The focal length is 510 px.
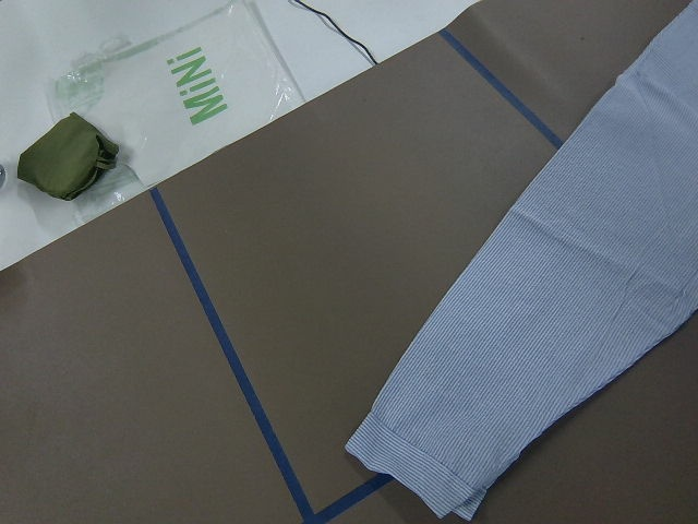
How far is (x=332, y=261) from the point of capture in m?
0.515

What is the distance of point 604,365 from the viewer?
1.426ft

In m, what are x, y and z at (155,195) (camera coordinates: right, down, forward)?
(-0.223, -0.079, 0.582)

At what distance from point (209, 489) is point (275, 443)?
67 millimetres

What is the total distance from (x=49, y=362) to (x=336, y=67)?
21.72 inches

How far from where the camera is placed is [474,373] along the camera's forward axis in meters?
0.448

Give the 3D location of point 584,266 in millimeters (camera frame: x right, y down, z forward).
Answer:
(219, 2, 474)

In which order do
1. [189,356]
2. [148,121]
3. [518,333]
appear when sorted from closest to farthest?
[518,333], [189,356], [148,121]

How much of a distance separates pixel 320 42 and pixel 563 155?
444 millimetres

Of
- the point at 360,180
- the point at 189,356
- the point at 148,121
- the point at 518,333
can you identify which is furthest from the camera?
the point at 148,121

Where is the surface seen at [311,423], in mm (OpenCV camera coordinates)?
(-34, 140, 451)

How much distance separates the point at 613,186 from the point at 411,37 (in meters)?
0.416

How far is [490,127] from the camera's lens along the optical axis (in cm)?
55.7

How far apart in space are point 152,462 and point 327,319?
20.3cm

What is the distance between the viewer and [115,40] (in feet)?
2.795

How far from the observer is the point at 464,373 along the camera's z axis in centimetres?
45.0

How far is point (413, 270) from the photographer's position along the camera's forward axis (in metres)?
0.499

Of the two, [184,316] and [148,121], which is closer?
[184,316]

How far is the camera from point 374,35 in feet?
2.580

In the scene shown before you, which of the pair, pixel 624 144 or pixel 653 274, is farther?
pixel 624 144

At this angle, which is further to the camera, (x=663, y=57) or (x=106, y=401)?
(x=663, y=57)

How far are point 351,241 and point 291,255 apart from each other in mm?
64

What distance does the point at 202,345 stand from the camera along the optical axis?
496 millimetres
